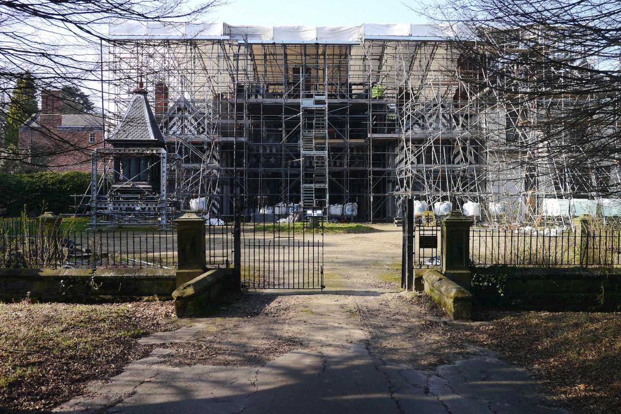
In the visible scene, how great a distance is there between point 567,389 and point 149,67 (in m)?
6.32

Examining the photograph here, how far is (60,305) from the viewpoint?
8.81 m

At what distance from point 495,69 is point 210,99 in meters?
26.4

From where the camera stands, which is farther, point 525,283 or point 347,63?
point 347,63

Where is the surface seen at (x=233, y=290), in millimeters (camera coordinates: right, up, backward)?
(-1523, -1666, -9781)

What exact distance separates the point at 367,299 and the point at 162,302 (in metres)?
3.80

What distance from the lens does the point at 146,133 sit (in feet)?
75.5

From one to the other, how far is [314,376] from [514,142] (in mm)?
5096

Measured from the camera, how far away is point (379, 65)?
3415 centimetres

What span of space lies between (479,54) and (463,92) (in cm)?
2639

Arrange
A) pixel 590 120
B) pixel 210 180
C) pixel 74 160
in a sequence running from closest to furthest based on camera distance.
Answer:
pixel 590 120
pixel 74 160
pixel 210 180

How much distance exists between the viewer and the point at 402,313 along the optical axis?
8349mm

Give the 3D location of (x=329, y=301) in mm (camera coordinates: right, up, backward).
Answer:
(365, -1770, -9182)

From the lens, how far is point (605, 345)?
637 centimetres

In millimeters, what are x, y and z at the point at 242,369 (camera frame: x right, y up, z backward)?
(-772, -1855, -5633)

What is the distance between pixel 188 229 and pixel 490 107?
6011mm

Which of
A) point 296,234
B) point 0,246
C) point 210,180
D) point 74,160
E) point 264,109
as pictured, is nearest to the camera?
point 74,160

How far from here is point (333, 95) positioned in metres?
35.9

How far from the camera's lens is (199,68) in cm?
3230

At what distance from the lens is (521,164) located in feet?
24.8

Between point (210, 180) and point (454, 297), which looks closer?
point (454, 297)

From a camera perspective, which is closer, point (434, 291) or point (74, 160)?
point (74, 160)

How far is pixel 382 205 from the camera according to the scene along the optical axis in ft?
113
